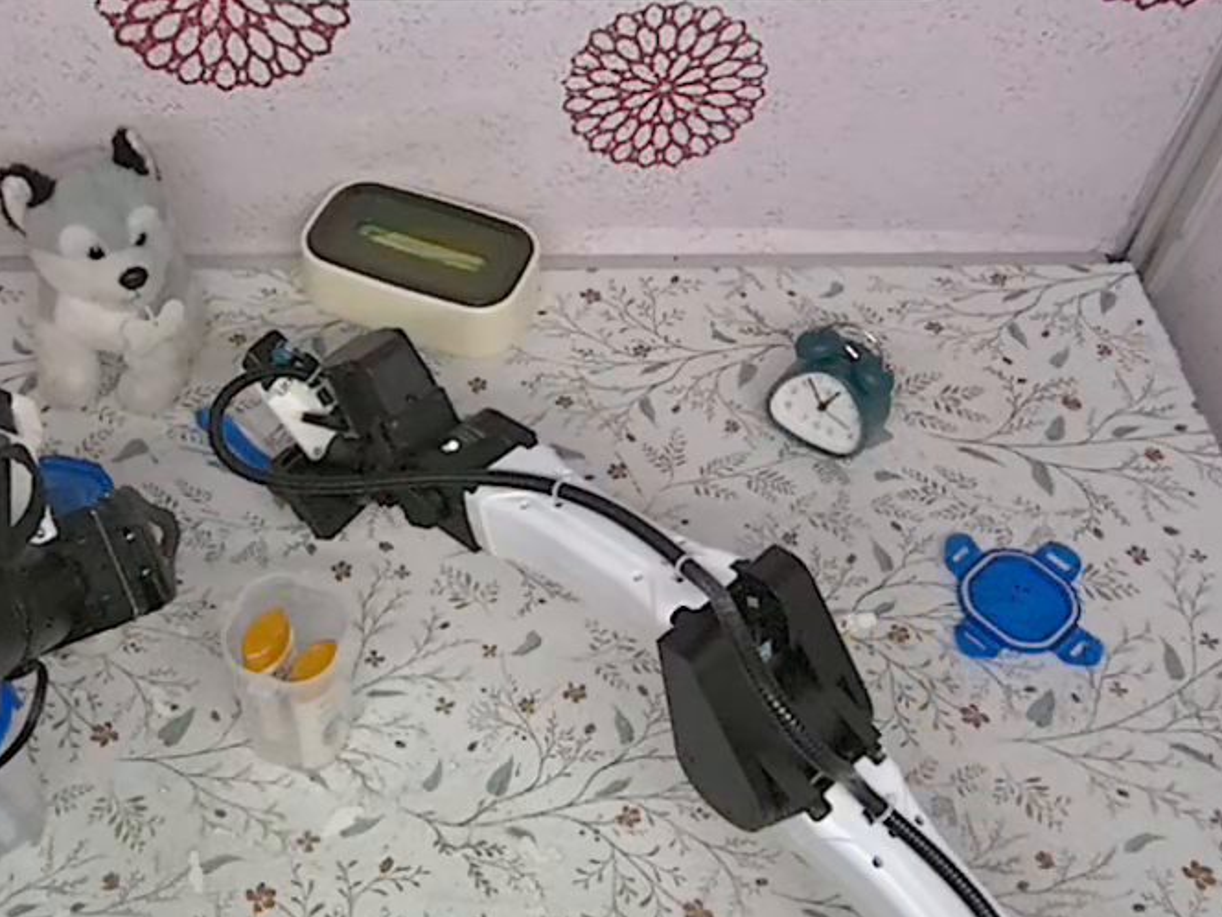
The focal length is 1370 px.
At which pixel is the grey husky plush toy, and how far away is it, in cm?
(118, 317), 105.8 cm
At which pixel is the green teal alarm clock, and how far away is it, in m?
(834, 393), 1.068 m
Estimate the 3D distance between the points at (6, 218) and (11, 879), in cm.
46.0
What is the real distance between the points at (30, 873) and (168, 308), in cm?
42.2
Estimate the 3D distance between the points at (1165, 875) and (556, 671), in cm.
41.3
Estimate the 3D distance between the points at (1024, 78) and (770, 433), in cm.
37.1
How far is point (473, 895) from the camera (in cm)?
88.5
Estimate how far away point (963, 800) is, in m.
0.928
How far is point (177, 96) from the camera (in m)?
1.149
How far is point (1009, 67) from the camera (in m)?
1.137
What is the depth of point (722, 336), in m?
1.196
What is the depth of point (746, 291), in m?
1.228
